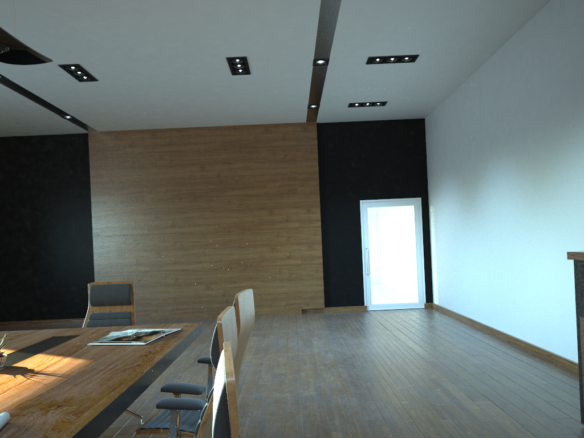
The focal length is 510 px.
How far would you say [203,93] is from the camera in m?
7.66

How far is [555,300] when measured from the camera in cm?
527

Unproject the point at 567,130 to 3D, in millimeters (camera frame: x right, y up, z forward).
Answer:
(2673, 1086, 4897)

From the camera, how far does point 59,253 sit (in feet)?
32.4

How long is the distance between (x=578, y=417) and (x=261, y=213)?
6882 mm

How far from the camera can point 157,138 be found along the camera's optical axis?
978cm

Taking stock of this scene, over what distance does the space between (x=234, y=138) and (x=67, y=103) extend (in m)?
3.05

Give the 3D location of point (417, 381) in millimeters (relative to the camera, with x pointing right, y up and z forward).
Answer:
(1201, -1338, 4845)

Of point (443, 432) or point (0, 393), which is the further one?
point (443, 432)

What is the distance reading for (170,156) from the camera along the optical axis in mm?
9789

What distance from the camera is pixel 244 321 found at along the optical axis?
2.79 metres

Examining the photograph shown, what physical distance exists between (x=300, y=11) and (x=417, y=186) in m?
5.49

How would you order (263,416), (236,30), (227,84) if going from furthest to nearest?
(227,84) > (236,30) > (263,416)

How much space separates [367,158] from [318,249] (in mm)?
2033

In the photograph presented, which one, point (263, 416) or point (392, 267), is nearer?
point (263, 416)

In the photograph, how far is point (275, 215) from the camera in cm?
979

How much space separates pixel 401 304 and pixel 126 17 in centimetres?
705

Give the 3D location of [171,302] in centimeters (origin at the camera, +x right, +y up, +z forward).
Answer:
(-234, -117, 978)

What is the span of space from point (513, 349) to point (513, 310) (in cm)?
53

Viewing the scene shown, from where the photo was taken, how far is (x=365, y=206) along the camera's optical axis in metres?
9.89

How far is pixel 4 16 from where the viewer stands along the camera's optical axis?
4.93 meters

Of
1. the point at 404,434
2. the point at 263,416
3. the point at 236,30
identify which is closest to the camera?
the point at 404,434

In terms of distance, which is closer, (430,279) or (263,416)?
(263,416)
